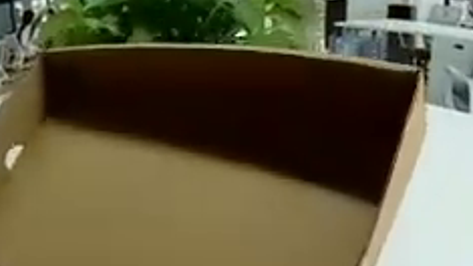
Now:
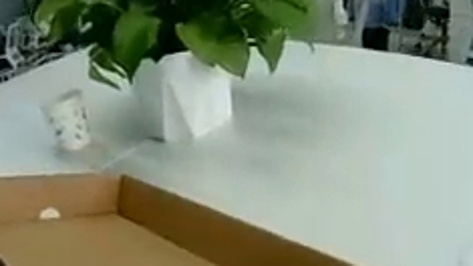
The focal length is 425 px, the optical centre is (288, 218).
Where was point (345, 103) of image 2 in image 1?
hidden
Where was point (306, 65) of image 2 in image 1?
hidden
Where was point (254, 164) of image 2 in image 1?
hidden
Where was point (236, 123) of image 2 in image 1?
hidden
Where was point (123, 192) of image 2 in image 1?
hidden
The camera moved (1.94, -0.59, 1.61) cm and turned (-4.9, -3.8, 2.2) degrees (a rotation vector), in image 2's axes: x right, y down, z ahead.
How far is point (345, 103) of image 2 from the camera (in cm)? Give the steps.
Same point in image 1: hidden, so can't triangulate
Depth ≈ 63.9 cm
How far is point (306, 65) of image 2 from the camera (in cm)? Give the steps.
Same point in image 1: hidden, so can't triangulate
Depth ≈ 84.3 cm
